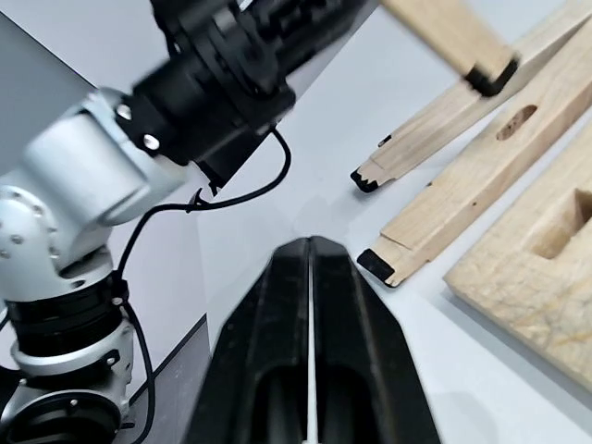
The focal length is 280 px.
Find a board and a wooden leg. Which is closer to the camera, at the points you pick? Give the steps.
Board: at (524, 275), depth ≈ 12.2 cm
Wooden leg: at (549, 104), depth ≈ 16.5 cm
Compare the depths: 12.2 < 16.5
Closer: board
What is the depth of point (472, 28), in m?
0.151
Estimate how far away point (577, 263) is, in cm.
11.0
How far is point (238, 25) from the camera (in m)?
0.127
